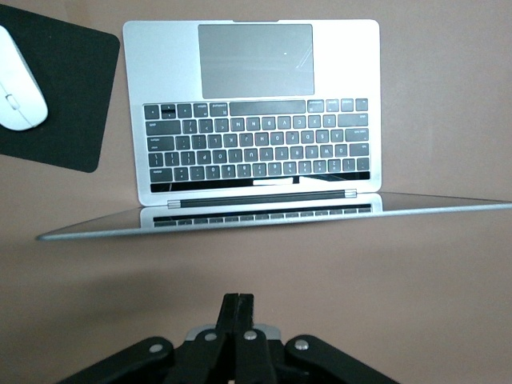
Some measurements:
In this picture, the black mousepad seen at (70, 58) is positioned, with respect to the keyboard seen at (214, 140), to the left.
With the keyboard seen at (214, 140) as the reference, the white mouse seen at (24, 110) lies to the left in the picture.
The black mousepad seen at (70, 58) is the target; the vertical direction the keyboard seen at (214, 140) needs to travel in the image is up.
